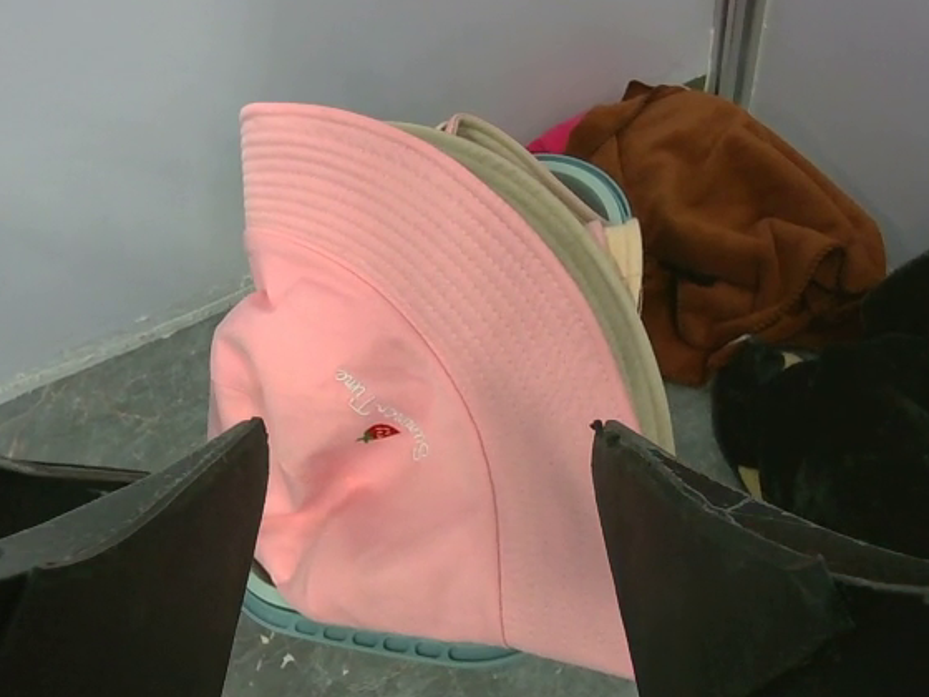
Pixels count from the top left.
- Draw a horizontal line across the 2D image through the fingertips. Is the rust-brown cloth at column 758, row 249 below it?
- No.
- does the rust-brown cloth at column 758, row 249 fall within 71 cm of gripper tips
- yes
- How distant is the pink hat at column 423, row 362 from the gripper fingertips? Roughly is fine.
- Looks like 11 cm.
